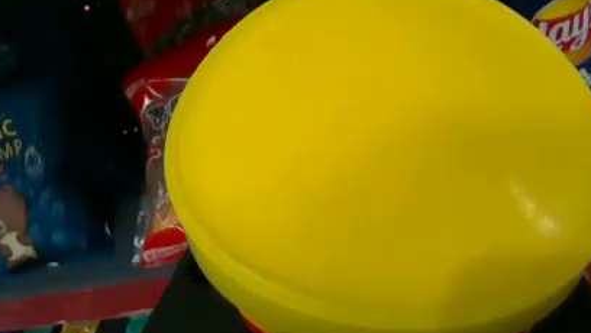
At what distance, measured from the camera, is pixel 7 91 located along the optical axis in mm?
592

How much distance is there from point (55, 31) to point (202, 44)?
0.793 ft

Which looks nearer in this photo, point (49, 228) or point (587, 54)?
point (587, 54)

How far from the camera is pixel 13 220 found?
0.593m

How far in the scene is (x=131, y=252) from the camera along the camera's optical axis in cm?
56.6

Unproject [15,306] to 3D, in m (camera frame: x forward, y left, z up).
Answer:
(0.608, 0.345, -0.172)

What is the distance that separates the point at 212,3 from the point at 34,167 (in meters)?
0.292

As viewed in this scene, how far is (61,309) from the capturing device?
0.578 meters

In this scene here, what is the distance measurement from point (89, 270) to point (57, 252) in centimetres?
5.0

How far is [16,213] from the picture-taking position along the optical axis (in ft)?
1.943

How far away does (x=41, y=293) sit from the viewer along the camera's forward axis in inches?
23.20

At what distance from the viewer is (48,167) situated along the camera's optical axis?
1.937 ft

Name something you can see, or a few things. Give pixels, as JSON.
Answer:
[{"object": "held chip can", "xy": [390, 159]}]

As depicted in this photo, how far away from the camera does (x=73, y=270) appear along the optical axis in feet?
1.938

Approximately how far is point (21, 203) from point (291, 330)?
24.51 inches

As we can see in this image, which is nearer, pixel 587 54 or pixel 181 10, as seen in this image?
pixel 587 54

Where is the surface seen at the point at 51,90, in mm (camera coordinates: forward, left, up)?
(611, 305, 96)
